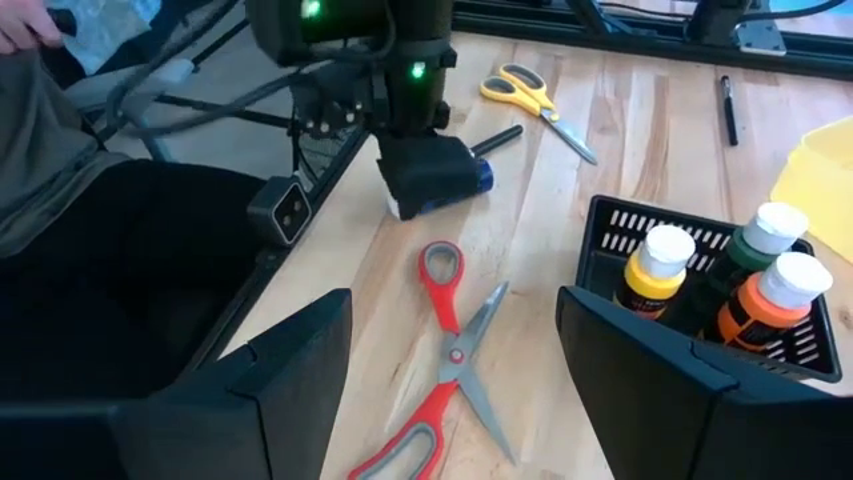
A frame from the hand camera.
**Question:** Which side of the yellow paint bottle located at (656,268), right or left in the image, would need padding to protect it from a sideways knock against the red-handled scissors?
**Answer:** left

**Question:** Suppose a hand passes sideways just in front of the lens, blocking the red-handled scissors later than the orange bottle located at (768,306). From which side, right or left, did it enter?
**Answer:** right

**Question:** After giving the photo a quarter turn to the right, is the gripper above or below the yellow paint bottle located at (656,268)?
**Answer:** above

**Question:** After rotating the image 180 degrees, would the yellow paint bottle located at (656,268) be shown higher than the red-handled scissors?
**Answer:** no

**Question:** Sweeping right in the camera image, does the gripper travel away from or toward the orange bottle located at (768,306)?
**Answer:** toward

